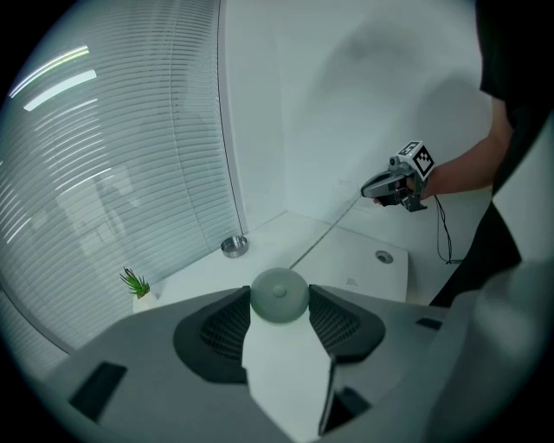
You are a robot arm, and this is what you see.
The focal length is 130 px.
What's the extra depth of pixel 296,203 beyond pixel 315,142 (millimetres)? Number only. 201
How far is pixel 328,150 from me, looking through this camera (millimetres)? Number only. 467
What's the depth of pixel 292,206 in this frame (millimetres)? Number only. 716
